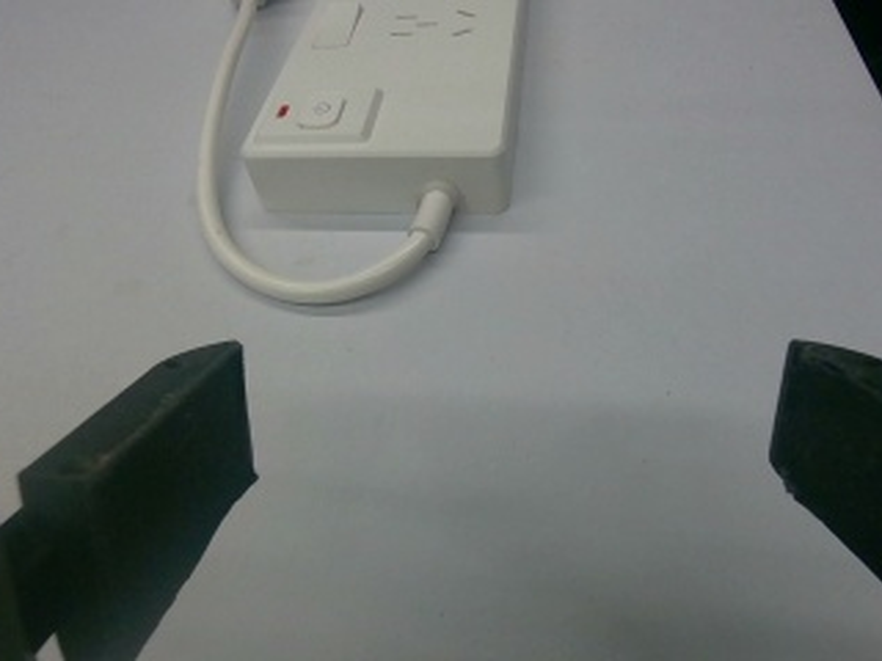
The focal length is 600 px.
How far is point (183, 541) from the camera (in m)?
0.074
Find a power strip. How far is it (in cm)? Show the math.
Position in the image: (387, 117)
Opposite edges: (266, 104), (517, 107)
Size in the image = √((517 - 266)² + (107 - 104)²) = 251 px
Physical size ≈ 8.6 cm
Depth = focal length · physical size / size in the image = 600 · 8.6 / 251 = 20.6 cm
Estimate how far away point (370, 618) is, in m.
0.130
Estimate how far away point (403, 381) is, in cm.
16.6
